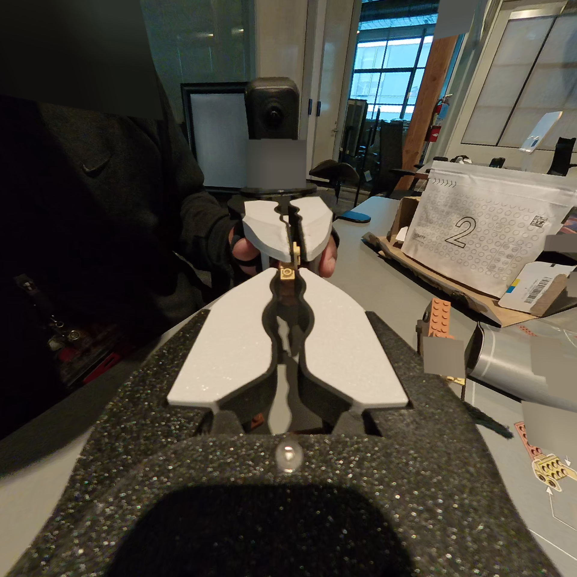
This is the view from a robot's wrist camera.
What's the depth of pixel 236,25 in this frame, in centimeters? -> 193.0 cm
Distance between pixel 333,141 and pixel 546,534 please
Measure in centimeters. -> 454.3 cm
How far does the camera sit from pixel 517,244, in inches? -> 11.2 in
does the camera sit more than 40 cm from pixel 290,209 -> No
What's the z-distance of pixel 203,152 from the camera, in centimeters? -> 80.2 cm
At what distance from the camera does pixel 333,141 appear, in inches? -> 153.1 in
